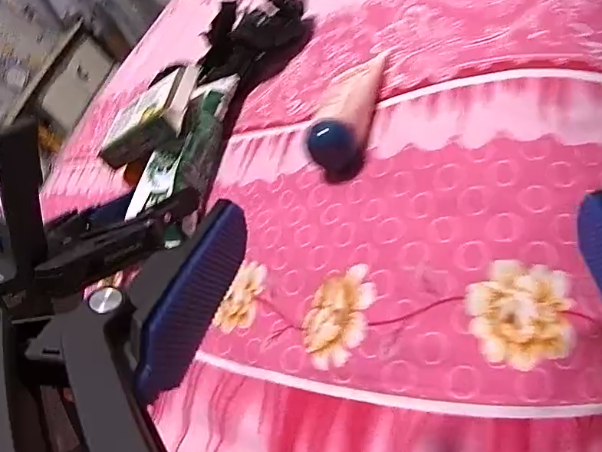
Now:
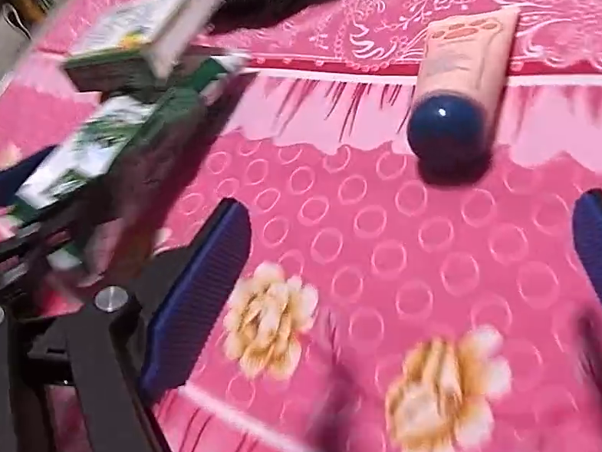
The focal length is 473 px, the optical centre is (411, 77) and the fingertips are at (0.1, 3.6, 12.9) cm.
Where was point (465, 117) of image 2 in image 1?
[336, 133]
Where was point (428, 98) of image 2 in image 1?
[313, 127]
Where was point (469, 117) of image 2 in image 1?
[339, 133]
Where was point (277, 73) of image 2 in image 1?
[239, 138]
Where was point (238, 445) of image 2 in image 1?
[219, 379]
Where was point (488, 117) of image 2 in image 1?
[358, 131]
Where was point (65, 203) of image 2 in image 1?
[126, 242]
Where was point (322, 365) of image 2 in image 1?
[268, 313]
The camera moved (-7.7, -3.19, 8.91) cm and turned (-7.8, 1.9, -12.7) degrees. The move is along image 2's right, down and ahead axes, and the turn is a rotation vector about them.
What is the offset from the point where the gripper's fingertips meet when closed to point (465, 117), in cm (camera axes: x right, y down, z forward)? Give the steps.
Match in image 1: (336, 133)
Lens distortion: small
Corrected for the turn = (336, 133) rotated by (7.8, -1.9, 12.7) degrees = (317, 49)
Disparity in x = 317 - 465 = -148 px
Pixels from centre = 317 - 411 = -94 px
Depth = (focal length × move right - pixels from centre × move ahead) / disparity = (473 × (-7.7) - (-94) × 8.91) / (-148) = (-3642.1 - (-837.54)) / (-148) = -2804.56 / (-148) = 18.9 cm
Right of the camera = (x - centre x) × depth / focal length = (465 - 411) × 18.9 / 473 = 2.2 cm
Down from the camera = (y - centre y) × depth / focal length = (117 - 77) × 18.9 / 473 = 1.6 cm
From the fingertips = (right, down, depth) - fingertips = (2.2, 1.6, 18.9) - (0.1, 3.6, 12.9) = (2.1, -2.0, 6.0) cm
Would closing now pinch that exact spot? no
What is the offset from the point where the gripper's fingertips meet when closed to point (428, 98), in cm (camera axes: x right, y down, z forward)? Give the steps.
Match in image 1: (313, 127)
Lens distortion: small
Corrected for the turn = (313, 127) rotated by (7.8, -1.9, 12.7) degrees = (295, 38)
Disparity in x = 295 - 428 = -133 px
Pixels from centre = 295 - 411 = -116 px
Depth = (focal length × move right - pixels from centre × move ahead) / disparity = (473 × (-7.7) - (-116) × 8.91) / (-133) = (-3642.1 - (-1033.56)) / (-133) = -2608.54 / (-133) = 19.6 cm
Right of the camera = (x - centre x) × depth / focal length = (428 - 411) × 19.6 / 473 = 0.7 cm
Down from the camera = (y - centre y) × depth / focal length = (98 - 77) × 19.6 / 473 = 0.9 cm
From the fingertips = (right, down, depth) - fingertips = (0.7, 0.9, 19.6) - (0.1, 3.6, 12.9) = (0.6, -2.7, 6.7) cm
Would closing now pinch that exact spot? no
